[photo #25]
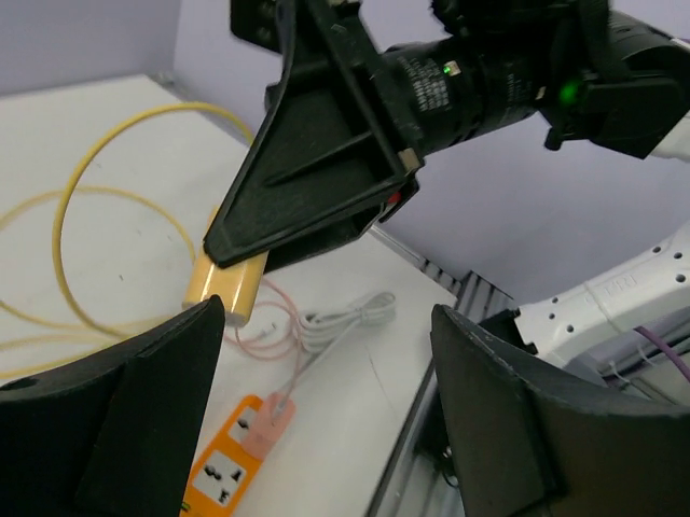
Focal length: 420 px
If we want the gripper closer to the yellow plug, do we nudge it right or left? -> left
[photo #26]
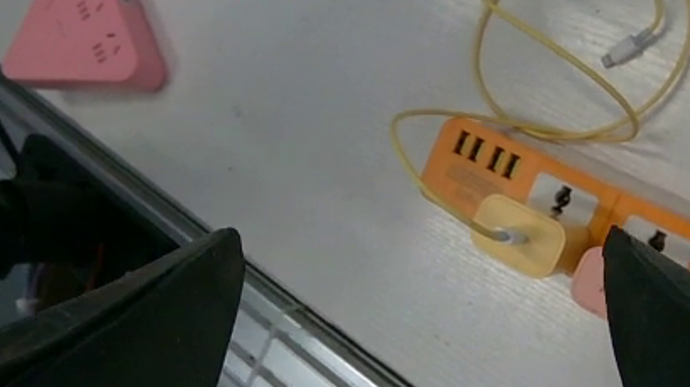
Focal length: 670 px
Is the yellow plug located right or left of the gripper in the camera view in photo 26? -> right
